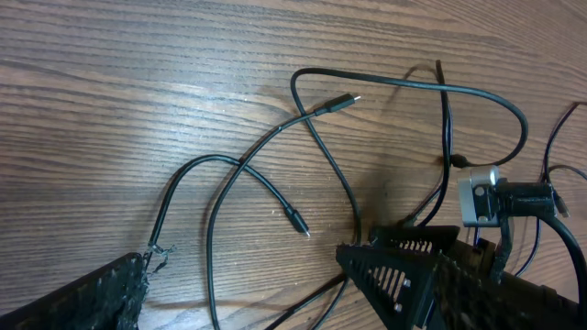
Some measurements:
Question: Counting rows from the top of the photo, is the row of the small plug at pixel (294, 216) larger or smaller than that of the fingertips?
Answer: smaller

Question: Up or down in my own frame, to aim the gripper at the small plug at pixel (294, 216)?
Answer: down

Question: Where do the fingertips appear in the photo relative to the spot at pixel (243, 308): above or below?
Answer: above

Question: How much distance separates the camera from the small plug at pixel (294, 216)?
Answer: 25.7 cm

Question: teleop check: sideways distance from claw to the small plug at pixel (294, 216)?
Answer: right 0.1 cm

